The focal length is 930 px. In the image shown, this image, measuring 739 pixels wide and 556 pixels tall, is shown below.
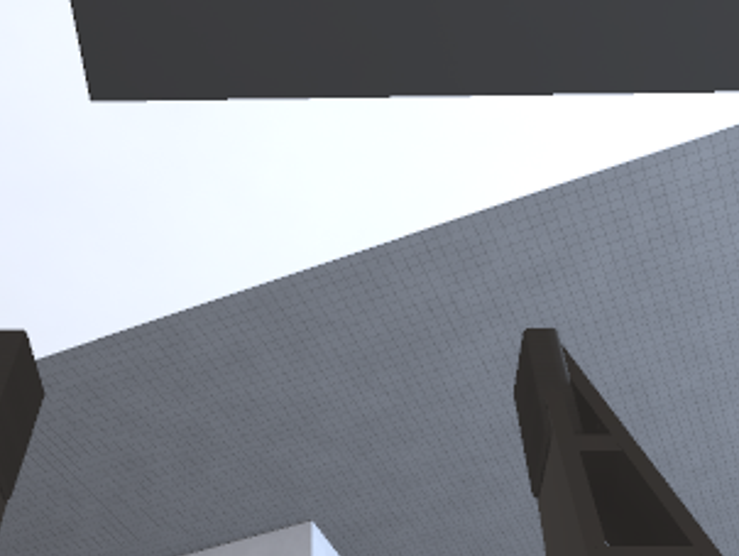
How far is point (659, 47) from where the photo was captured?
0.773ft

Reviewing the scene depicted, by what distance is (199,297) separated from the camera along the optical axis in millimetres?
408

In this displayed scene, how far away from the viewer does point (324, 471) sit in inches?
61.93

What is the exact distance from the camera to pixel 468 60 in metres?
0.235

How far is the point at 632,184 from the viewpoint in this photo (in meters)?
1.195

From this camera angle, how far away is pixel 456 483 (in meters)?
1.611

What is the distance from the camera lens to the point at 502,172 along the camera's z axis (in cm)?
36.9
